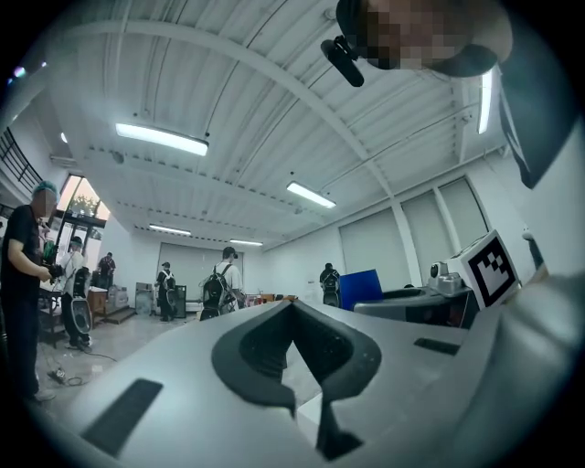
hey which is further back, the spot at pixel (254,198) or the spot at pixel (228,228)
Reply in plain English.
The spot at pixel (228,228) is further.
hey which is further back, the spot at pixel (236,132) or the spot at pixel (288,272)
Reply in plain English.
The spot at pixel (288,272) is further.
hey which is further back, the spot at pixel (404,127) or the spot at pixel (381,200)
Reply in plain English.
The spot at pixel (381,200) is further.
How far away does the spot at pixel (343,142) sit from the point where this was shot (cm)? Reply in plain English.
176 cm.
